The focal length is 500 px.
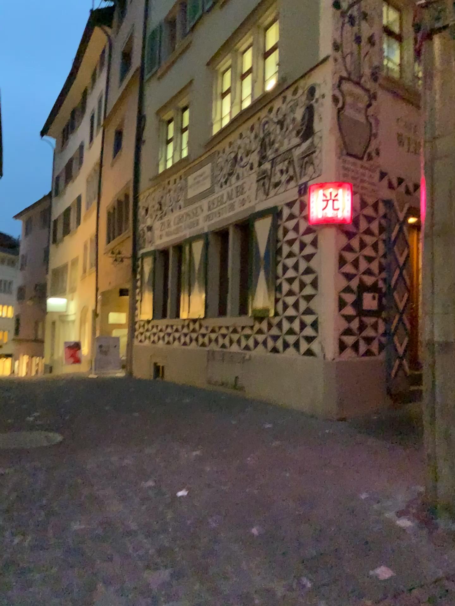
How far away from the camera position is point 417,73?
3.52 meters

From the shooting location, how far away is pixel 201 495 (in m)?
3.50

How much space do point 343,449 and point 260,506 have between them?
1.45 m

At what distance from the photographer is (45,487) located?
351 cm

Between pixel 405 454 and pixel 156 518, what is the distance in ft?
7.66

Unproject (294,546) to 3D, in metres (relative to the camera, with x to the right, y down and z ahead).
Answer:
(0.38, 1.40, 2.80)

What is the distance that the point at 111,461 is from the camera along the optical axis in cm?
413

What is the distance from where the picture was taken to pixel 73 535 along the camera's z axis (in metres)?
2.83

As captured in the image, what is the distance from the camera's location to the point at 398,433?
495 centimetres

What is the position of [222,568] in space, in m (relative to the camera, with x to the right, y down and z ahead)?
(-0.02, 1.39, 2.56)

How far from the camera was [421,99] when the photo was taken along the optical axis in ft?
11.5

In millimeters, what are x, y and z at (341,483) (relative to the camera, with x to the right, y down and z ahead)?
(854, 1390, 3734)

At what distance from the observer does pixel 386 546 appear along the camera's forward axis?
2805 millimetres

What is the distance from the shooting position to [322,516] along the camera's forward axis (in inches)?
125
